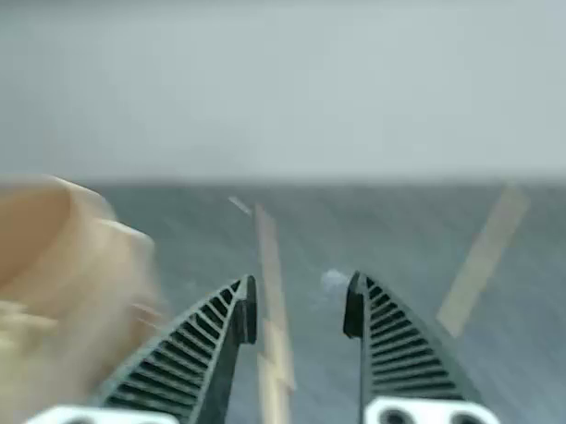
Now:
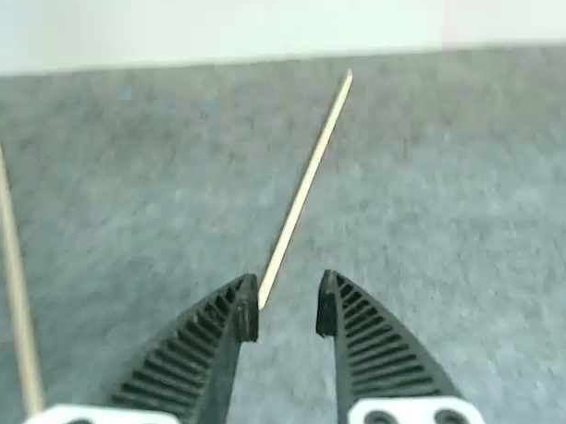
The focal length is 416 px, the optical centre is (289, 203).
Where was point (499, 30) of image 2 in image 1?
out of view
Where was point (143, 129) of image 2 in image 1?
[346, 218]
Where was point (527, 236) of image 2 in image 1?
out of view
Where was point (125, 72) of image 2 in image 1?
[331, 181]
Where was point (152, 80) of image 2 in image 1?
[350, 187]
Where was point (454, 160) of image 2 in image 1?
out of view
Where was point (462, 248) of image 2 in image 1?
out of view
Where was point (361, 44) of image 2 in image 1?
[514, 165]
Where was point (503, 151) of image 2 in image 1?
out of view
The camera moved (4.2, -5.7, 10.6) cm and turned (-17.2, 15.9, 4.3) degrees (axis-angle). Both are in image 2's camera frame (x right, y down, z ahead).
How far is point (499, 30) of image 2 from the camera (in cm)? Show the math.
In image 1: out of view, so can't triangulate
Depth ≈ 35.6 cm
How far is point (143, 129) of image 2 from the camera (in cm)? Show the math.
In image 1: (346, 218)
Lens distortion: small
With the camera's turn undone = (346, 218) rotated by (17.2, -15.9, -4.3) degrees = (225, 90)
Shift in x = 225 − 143 = 82 px
Pixels from centre = 225 − 289 = -64 px
Depth = (focal length × move right − pixels from centre × move ahead) ÷ shift = (416 × 4.2 − (-64) × 10.6) ÷ 82 = (1747.2 − (-678.4)) ÷ 82 = 2425.6 ÷ 82 = 29.6 cm
